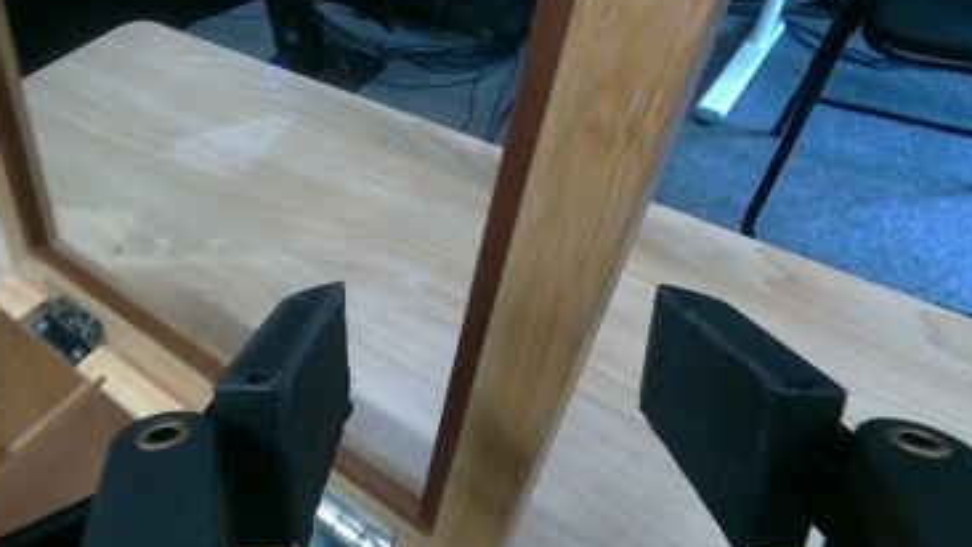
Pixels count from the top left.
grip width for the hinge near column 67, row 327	19mm.
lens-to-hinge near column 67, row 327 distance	220mm.
